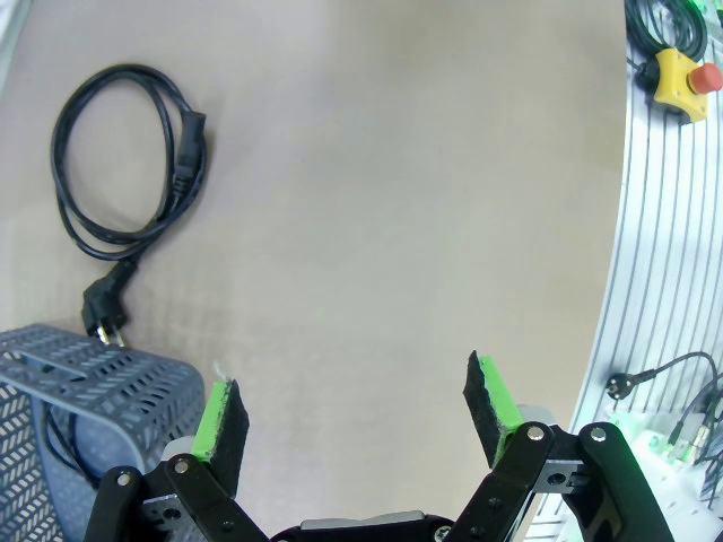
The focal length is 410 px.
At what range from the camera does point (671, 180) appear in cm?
42.5

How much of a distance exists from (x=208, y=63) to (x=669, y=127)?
0.55 meters

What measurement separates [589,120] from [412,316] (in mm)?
214

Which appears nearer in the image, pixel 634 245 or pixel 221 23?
pixel 221 23

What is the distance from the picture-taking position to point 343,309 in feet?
0.97

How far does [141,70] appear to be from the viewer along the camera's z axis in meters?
0.26

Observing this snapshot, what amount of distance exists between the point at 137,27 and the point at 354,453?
40.5 centimetres

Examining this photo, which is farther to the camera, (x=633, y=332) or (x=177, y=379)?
(x=633, y=332)

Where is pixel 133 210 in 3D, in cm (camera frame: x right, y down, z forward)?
(-18.1, -5.3, 28.7)

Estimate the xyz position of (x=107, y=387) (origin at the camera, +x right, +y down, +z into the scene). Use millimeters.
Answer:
(-161, 70, 218)

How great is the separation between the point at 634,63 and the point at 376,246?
438 mm

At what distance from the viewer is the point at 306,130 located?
0.921ft

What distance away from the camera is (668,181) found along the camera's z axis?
0.42 metres

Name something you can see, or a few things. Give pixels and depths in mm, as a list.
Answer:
- yellow stop button [677,78]: 353 mm

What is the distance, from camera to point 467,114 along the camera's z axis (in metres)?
0.28

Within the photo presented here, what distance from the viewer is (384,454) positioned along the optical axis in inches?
12.26

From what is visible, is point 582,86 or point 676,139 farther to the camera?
point 676,139

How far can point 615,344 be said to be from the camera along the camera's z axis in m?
0.45
